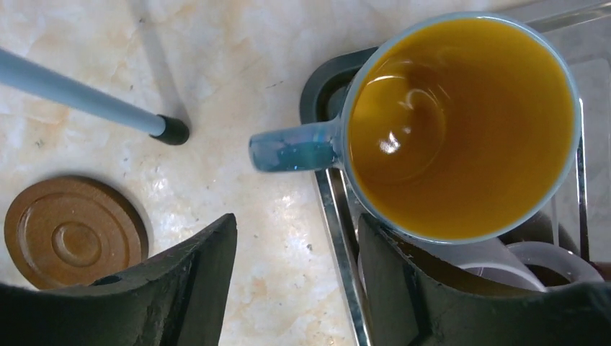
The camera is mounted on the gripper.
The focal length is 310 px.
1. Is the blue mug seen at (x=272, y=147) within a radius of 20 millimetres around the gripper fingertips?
No
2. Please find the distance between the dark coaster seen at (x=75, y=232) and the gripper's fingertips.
The dark coaster seen at (x=75, y=232) is 0.207 metres away.
